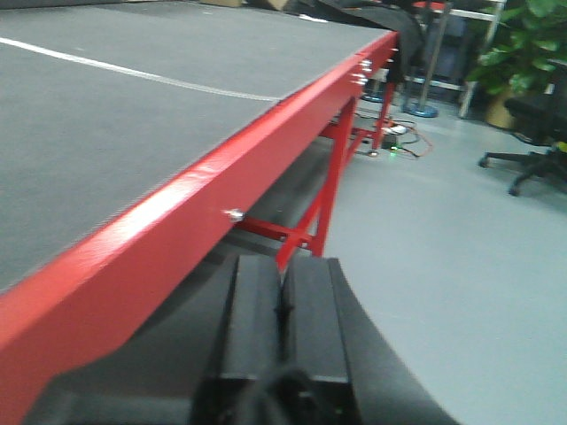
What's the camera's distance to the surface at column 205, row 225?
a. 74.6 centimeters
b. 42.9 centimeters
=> b
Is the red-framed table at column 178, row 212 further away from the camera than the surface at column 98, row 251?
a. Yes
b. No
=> a
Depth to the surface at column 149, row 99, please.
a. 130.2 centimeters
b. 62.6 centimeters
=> b
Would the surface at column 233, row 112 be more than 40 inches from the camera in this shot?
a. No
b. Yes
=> a
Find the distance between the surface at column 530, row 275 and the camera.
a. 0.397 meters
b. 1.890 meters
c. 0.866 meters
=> b
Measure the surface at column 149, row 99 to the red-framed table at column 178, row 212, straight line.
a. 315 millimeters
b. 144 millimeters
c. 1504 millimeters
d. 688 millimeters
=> a
